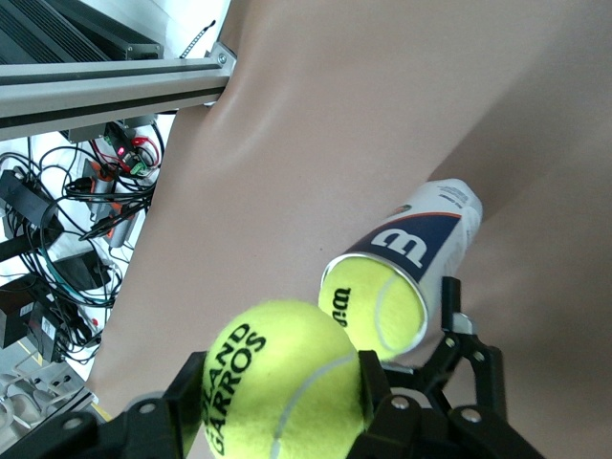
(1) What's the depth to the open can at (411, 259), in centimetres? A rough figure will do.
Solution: About 24cm.
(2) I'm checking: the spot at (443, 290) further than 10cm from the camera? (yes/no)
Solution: Yes.
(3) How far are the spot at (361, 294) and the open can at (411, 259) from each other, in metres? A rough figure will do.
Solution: About 0.04m.
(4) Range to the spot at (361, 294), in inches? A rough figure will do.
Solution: About 9in.
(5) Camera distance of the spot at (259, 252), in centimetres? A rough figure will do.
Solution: About 55cm.
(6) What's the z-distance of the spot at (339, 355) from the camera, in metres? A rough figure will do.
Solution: About 0.13m.
